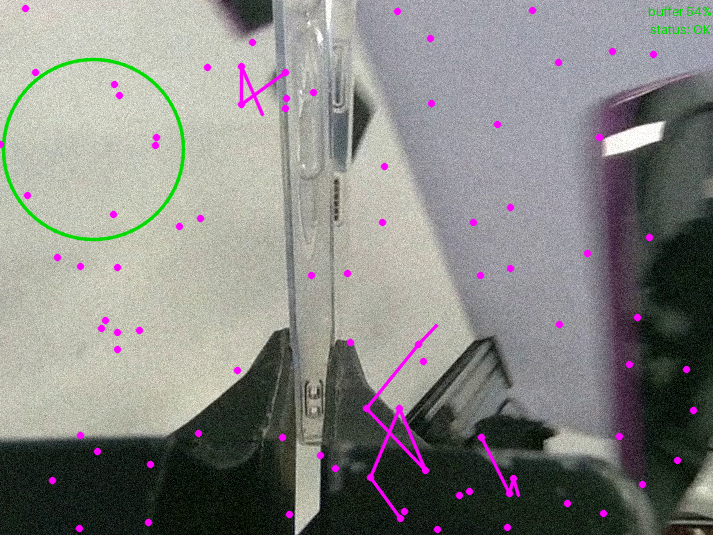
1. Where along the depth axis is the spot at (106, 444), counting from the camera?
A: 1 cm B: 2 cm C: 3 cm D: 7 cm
C: 3 cm
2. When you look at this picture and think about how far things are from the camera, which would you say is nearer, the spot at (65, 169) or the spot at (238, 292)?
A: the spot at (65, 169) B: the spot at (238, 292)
A: the spot at (65, 169)
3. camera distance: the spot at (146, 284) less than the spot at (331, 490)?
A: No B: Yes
A: No
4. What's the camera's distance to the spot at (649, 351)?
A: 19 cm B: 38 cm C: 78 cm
A: 19 cm
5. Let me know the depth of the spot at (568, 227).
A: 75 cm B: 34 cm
A: 75 cm
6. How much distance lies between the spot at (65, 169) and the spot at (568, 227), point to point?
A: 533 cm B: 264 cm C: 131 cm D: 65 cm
D: 65 cm
